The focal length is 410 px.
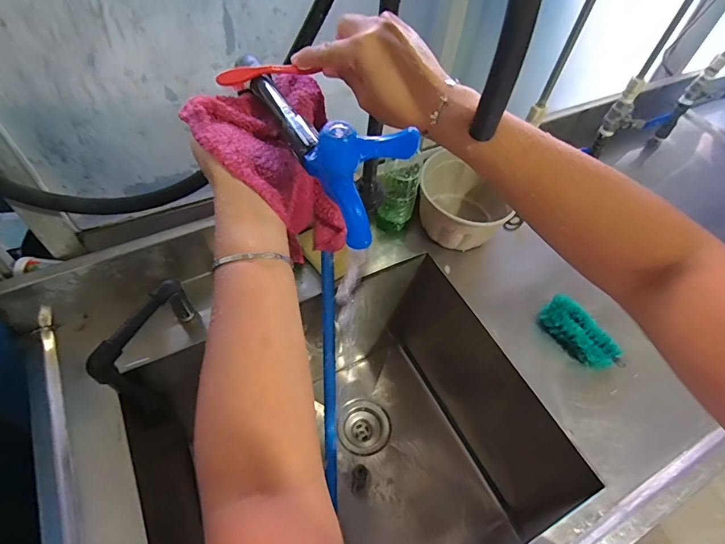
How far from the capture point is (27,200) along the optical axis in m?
0.555

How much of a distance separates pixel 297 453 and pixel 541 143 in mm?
286

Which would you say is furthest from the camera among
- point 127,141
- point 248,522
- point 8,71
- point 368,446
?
point 368,446

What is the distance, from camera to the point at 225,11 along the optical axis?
0.542 m

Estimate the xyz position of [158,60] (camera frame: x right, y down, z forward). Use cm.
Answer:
(-27.0, -28.1, 55.0)

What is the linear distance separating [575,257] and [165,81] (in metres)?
0.564

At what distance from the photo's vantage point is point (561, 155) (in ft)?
1.040

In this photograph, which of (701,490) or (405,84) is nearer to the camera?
(405,84)

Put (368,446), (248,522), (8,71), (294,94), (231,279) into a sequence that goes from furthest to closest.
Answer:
(368,446), (8,71), (294,94), (231,279), (248,522)

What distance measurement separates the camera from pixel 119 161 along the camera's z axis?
0.623m

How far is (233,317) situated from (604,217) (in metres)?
0.279

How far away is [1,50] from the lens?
0.467 metres

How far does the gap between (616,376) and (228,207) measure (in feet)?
1.962

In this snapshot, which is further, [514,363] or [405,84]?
[514,363]

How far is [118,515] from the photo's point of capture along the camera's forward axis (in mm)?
509

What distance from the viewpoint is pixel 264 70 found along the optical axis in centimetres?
37.2

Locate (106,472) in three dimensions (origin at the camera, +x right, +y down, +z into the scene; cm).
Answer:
(-33.0, 25.9, 53.5)

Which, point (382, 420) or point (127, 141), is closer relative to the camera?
point (127, 141)

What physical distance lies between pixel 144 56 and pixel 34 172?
0.224m

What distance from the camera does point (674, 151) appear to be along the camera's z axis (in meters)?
0.999

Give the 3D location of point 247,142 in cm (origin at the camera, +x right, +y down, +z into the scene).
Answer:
(-9.5, -10.6, 33.9)

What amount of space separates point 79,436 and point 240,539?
1.430 feet

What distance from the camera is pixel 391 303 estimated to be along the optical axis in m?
0.830
